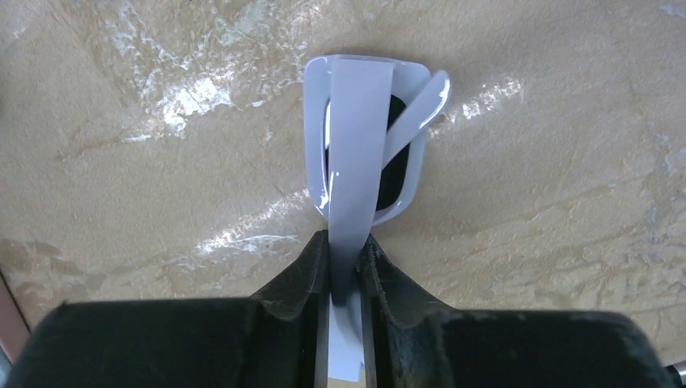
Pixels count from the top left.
**Distance from the surface at x=470, y=141 to the surface at x=247, y=145 (cm)?**
8.8

**Distance from the surface at x=109, y=297 to the surface at x=463, y=307 (cm)?**
17.9

**Distance from the surface at x=565, y=301 to the surface at x=298, y=57 (cm)?**
16.2

